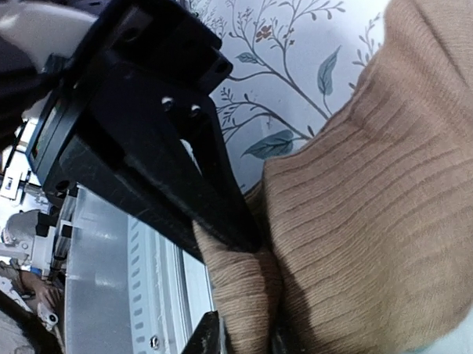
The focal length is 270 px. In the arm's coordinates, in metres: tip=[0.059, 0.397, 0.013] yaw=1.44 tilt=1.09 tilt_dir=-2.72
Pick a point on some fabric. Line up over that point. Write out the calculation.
Fabric: pixel (376, 214)
Spot straight below the gripper: (261, 319)
Gap right in the image: about 0.053 m
Gap up in the image: about 0.031 m
Image right, in the arm's axes = (cos(yaw), sin(yaw)) = (cos(1.44), sin(1.44)) = (0.130, 0.991)
Image up, in the arm's axes = (-sin(yaw), cos(yaw)) = (-0.991, 0.130)
Move = gap right * image right + gap up * image up = 0.053 * (0.130, 0.991) + 0.031 * (-0.991, 0.130) = (-0.024, 0.057) m
Goal = tip + move = (0.059, 0.397) + (-0.024, 0.057) = (0.035, 0.454) m
Distance to move = sqrt((-0.024)^2 + 0.057^2) = 0.062 m
Lined up before the move (within 0.02 m)? 0.062 >= 0.02, so no
